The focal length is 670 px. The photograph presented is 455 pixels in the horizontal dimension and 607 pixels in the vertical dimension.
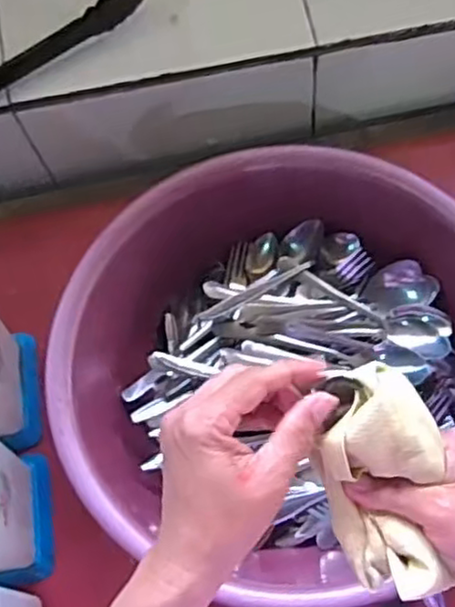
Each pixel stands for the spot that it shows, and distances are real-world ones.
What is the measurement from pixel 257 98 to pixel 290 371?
0.51 m

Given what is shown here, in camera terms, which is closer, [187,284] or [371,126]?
[187,284]

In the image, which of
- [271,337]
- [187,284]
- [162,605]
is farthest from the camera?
[187,284]

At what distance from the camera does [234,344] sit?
634 mm

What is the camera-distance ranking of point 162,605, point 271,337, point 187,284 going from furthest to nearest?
point 187,284, point 271,337, point 162,605

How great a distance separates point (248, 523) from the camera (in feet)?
0.99

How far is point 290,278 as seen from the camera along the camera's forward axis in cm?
64.9

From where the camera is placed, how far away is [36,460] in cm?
65.4

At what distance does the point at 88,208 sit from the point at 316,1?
0.35 metres

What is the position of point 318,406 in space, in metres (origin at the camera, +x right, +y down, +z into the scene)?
(0.045, 0.051, 0.328)

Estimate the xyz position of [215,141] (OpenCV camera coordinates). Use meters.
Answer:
(-0.011, -0.177, 0.792)

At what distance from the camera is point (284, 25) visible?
710 mm

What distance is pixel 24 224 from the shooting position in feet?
2.76

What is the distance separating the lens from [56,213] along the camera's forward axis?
853mm

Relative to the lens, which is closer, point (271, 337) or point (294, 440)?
point (294, 440)

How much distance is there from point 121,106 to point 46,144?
0.09 meters

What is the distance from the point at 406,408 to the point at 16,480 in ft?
1.34

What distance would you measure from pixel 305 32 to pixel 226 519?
0.55 m

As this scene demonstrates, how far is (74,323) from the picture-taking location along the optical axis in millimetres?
582

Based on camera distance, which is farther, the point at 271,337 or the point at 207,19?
the point at 207,19

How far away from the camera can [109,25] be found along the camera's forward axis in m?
0.71

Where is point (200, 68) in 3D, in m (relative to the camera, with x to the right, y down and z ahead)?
(-0.024, -0.226, 0.707)

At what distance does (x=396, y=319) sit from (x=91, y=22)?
40.4 centimetres
